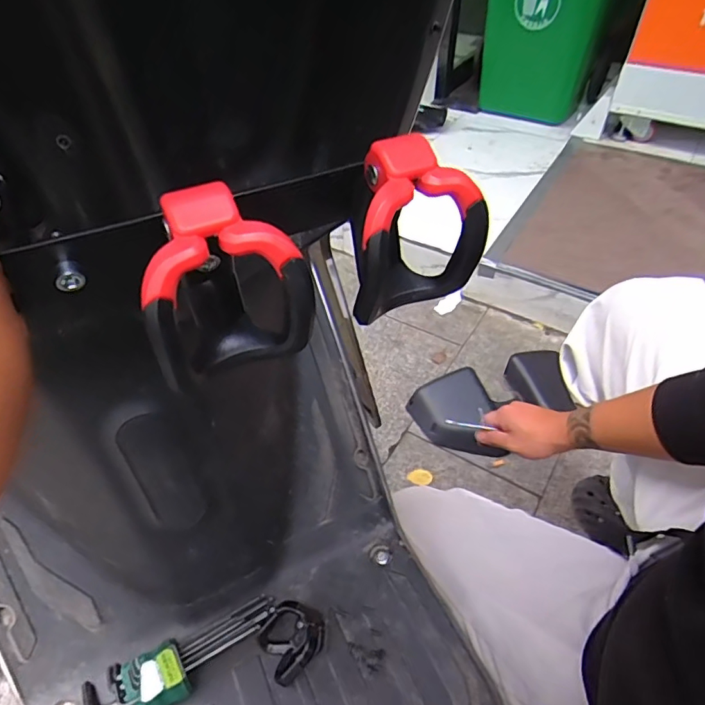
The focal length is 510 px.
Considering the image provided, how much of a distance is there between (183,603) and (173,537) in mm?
112

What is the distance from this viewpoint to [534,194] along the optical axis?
1635mm

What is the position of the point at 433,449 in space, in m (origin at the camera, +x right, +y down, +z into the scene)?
(0.174, 0.209, 1.096)

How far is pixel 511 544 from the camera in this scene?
633 mm

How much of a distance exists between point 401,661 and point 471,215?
468mm

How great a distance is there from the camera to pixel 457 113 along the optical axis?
80.34 inches

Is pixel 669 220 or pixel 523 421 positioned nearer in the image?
pixel 523 421

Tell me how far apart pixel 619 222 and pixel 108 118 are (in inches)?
63.84

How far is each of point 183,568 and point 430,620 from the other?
25.7 cm

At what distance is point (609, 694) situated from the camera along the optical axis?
340mm

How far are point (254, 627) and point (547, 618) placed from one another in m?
0.31

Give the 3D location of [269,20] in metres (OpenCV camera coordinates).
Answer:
(-0.041, -0.163, 0.248)

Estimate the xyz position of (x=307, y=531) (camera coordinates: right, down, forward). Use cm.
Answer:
(-5.1, 20.4, 57.7)

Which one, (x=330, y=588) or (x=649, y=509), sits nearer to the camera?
(x=330, y=588)

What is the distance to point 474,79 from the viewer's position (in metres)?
2.26

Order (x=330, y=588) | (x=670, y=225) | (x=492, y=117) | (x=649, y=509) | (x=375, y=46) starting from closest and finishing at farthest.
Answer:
(x=375, y=46), (x=330, y=588), (x=649, y=509), (x=670, y=225), (x=492, y=117)

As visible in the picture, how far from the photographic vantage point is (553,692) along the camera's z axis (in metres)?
0.52

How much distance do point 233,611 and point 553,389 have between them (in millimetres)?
861

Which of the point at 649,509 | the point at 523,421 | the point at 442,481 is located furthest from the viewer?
the point at 442,481

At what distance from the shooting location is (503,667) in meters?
0.55

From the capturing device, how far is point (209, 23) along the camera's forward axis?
0.24 metres

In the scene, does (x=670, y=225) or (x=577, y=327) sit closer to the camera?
(x=577, y=327)

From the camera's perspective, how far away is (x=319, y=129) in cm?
29.5
